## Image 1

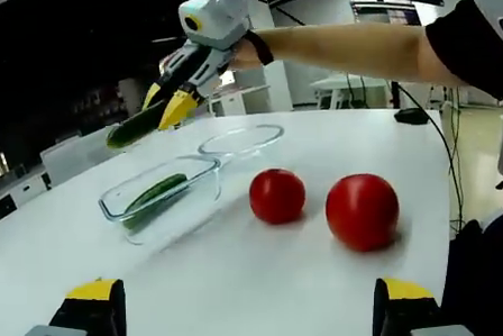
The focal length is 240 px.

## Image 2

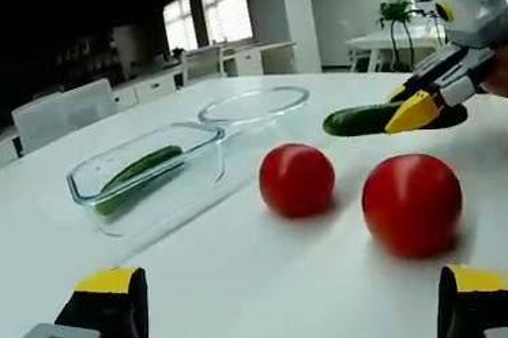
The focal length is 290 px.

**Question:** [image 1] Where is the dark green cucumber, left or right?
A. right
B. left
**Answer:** B.

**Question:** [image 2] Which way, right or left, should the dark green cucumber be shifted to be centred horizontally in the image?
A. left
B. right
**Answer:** A.

